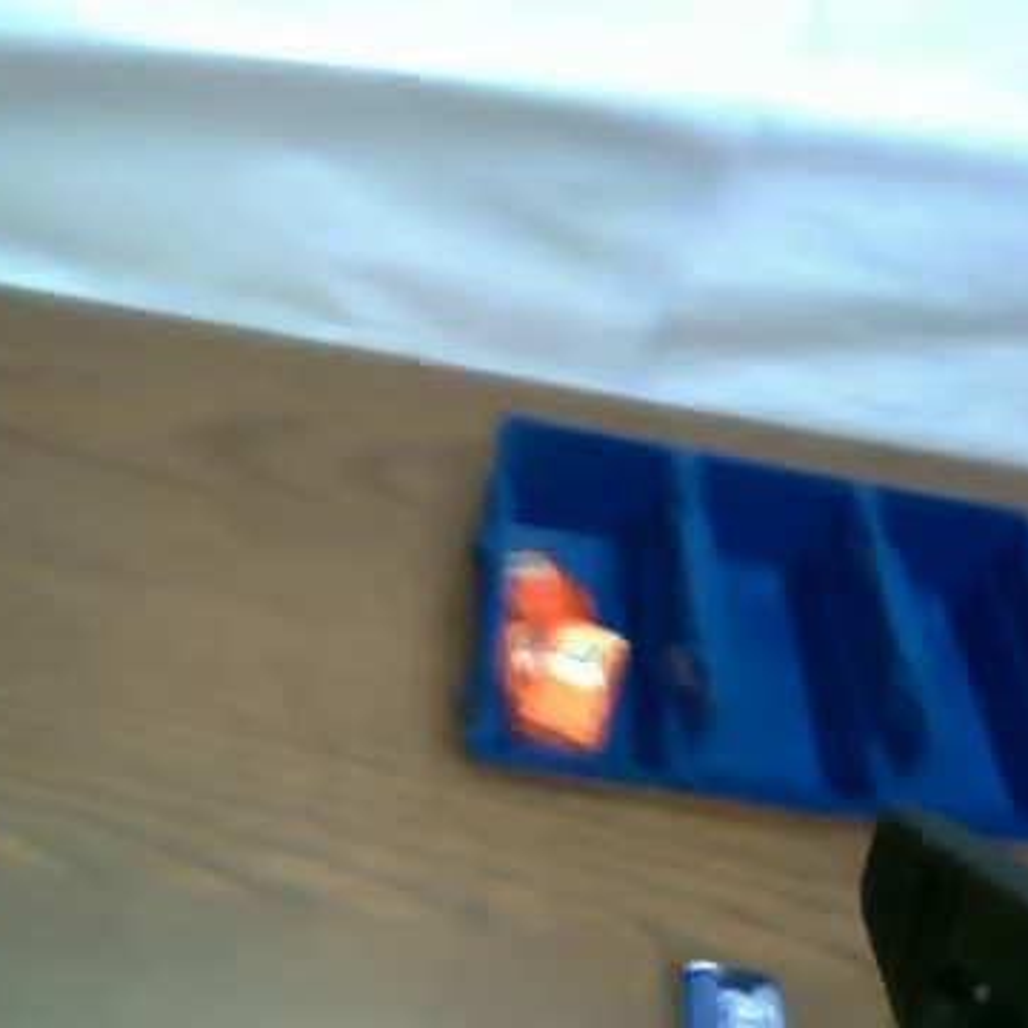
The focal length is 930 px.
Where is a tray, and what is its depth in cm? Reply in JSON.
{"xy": [866, 675], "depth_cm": 44.6}
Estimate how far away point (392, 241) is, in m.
0.54
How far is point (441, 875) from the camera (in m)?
0.41
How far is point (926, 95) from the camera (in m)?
0.44
